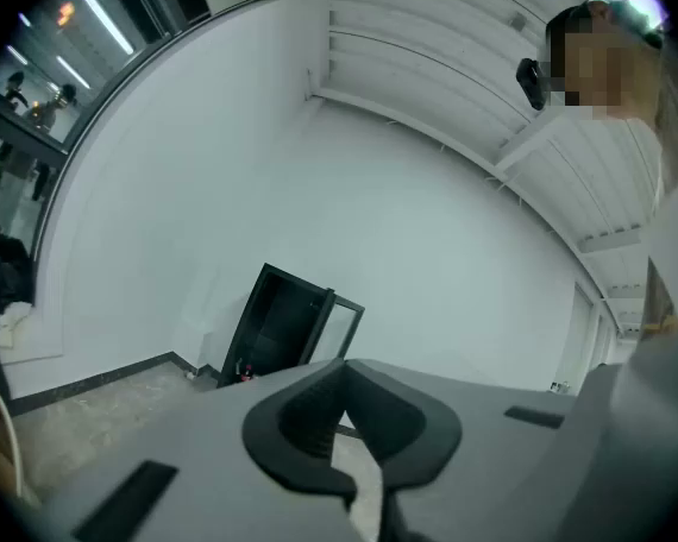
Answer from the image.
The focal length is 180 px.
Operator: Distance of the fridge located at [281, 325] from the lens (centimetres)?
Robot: Its depth is about 111.7 centimetres.
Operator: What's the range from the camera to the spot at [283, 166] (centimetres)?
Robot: 136.2 centimetres.
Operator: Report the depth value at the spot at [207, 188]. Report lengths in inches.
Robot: 38.6 inches from the camera.
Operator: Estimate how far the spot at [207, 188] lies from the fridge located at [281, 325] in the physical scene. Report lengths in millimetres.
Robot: Close to 1032 millimetres.
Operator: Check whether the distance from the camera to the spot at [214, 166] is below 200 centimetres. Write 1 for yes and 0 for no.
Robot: 1
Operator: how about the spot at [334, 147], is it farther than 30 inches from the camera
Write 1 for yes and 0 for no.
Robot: 1
